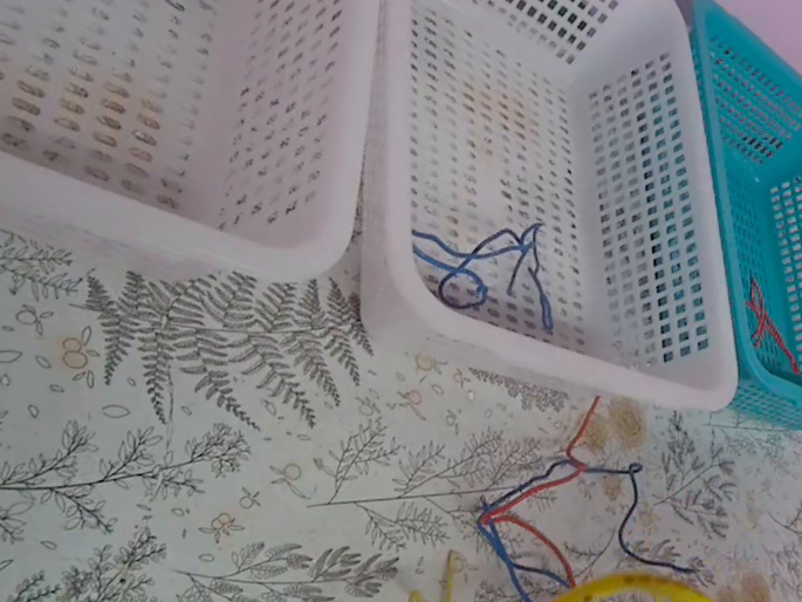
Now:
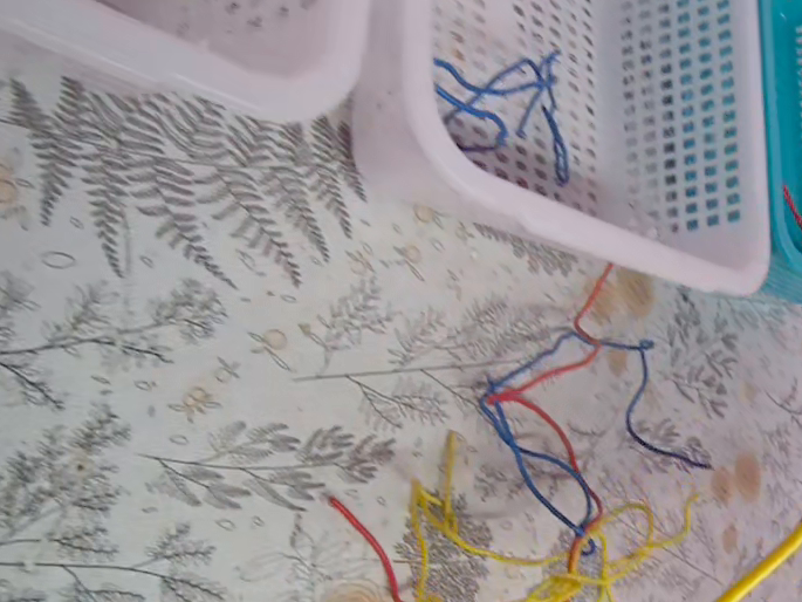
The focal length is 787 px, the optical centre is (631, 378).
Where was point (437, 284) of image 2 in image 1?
[437, 421]
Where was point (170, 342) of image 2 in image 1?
[202, 475]
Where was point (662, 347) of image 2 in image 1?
[655, 472]
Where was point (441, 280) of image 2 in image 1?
[441, 418]
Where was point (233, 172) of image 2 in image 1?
[260, 337]
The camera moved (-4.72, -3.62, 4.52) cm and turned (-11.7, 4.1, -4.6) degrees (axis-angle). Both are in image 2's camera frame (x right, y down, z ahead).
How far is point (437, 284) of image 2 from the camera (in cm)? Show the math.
Same point in image 1: (437, 421)
Lens distortion: small
Without the rotation = (437, 421) rotated by (11.7, -4.1, 4.6) degrees = (377, 240)
Disparity in x = 377 - 437 = -60 px
Pixels from centre = 377 - 631 = -254 px
Depth = (focal length × move right - pixels from centre × move ahead) / disparity = (787 × (-4.72) - (-254) × 4.52) / (-60) = (-3714.64 - (-1148.08)) / (-60) = -2566.56 / (-60) = 42.8 cm
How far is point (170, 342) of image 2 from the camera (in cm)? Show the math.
Same point in image 1: (202, 475)
Lens distortion: small, but non-square pixels can throw off triangulation
Depth ≈ 31.5 cm
